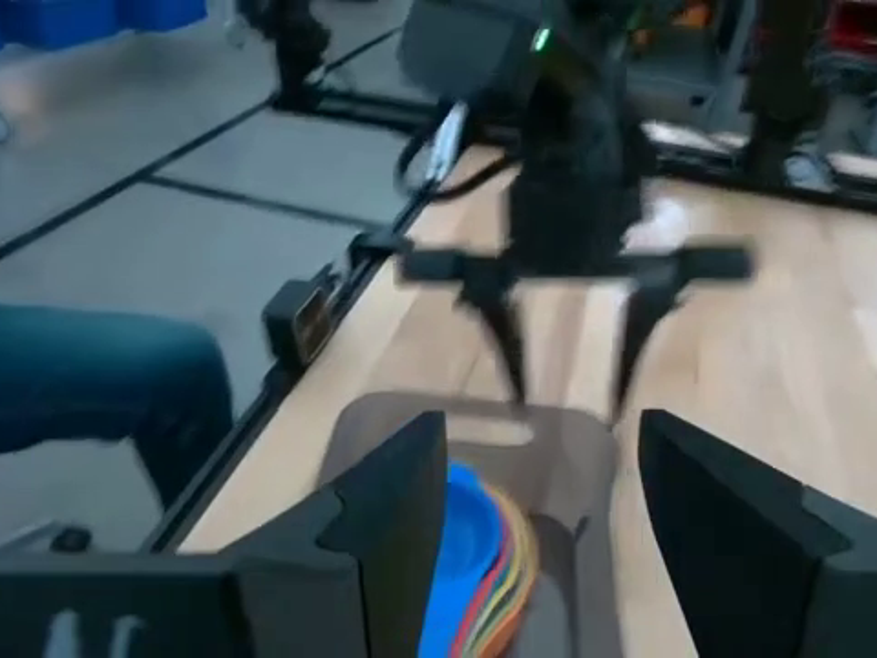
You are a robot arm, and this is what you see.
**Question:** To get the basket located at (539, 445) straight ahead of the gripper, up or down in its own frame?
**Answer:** Go down.

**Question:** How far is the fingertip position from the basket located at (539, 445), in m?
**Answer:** Something like 0.276 metres.

